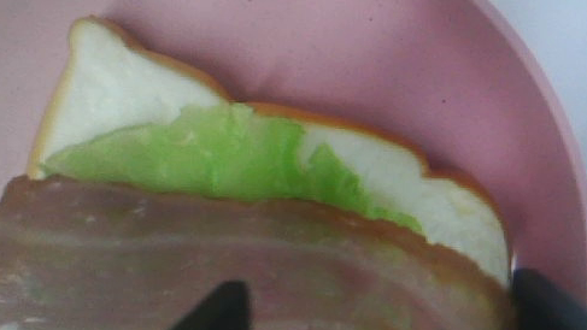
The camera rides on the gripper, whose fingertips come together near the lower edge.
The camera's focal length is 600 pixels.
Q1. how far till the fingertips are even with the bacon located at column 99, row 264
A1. 1.0 cm

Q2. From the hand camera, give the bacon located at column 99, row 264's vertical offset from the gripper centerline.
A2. up by 0.7 cm

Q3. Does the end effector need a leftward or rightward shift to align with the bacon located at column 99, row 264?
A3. left

